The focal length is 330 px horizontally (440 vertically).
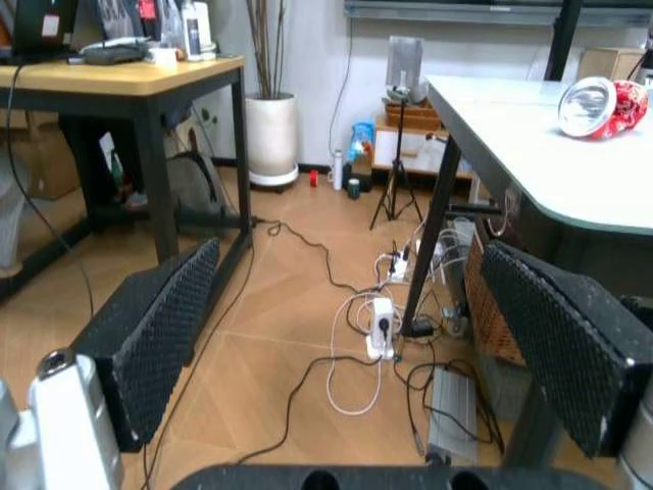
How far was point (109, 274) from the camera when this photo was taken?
156.0 centimetres

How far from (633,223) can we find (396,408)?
0.943 metres

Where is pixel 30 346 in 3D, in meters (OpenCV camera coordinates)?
(-1.103, 0.285, 1.208)

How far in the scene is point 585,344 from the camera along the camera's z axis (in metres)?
0.080

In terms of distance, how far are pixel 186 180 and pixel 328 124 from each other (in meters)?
1.209

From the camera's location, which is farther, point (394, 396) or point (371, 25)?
point (371, 25)

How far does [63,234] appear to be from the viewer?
1.687 m

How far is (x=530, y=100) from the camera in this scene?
596 millimetres

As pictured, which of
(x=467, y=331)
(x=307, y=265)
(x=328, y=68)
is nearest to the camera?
(x=467, y=331)

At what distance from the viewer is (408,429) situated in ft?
3.333

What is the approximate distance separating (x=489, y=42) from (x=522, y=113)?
2091 millimetres

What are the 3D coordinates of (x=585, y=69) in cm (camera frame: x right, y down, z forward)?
(159.0, -80.3, 201.3)

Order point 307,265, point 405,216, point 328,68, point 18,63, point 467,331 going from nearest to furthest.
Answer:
point 18,63 < point 467,331 < point 307,265 < point 405,216 < point 328,68

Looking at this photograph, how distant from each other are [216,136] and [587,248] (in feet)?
8.902

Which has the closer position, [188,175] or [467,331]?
[467,331]

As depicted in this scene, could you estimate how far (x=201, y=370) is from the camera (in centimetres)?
116.1

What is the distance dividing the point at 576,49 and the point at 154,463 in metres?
2.818

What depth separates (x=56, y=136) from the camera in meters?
2.135

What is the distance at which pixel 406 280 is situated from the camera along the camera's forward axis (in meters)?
1.602

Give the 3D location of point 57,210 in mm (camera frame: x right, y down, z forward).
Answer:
(-1668, -156, 2017)

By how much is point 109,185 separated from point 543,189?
7.262 feet

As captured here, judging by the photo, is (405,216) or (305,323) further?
(405,216)

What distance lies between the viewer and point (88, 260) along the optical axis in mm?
1642
